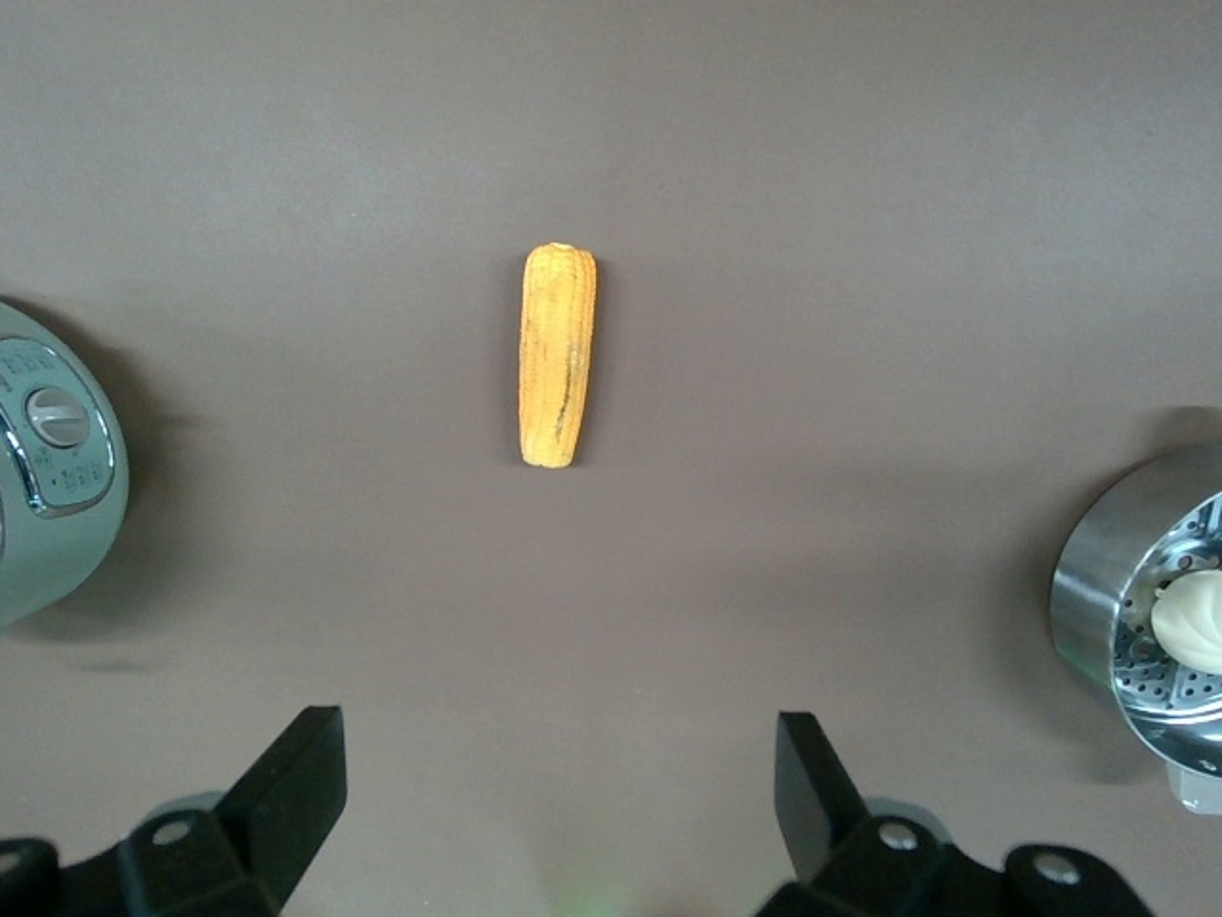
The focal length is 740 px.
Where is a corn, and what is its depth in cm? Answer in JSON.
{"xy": [556, 379], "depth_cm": 50.7}
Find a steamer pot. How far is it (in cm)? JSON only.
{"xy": [1146, 610], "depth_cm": 58.0}
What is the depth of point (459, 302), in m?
0.539
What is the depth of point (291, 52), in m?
0.502
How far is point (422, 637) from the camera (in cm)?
60.0
